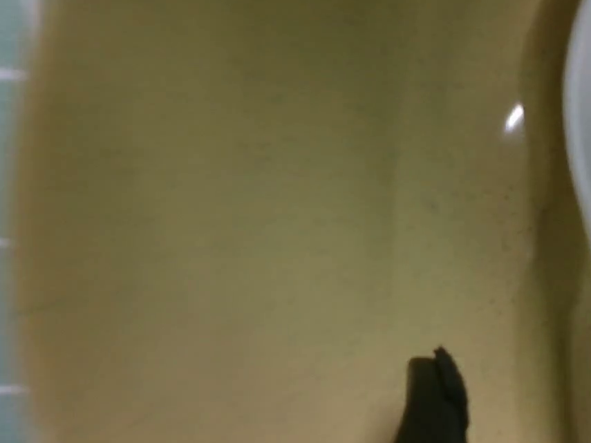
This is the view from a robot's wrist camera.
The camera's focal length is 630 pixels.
What is the distance between the camera and the point at 448,41?
a. 5.8 inches
b. 11.9 inches
a
What is the distance between the camera and the point at 521,92?
a. 5.8 inches
b. 12.0 inches
c. 24.6 inches
a
What is the distance between the camera and the point at 415,36?
a. 3.0 inches
b. 5.8 inches
b
What is the distance between the camera and the point at 505,397?
a. 10.1 inches
b. 6.7 inches
c. 15.2 inches
d. 23.0 inches
b
What is the distance between the camera and the point at 495,412?
a. 3.8 inches
b. 12.1 inches
c. 6.7 inches
d. 21.7 inches
c
What is the distance between the camera and the point at 587,416?
a. 6.6 inches
b. 4.0 inches
c. 10.8 inches
d. 17.5 inches
a
How far is the point at 336,325 from me, looking through this camera?
a. 11.6 inches
b. 6.7 inches
b
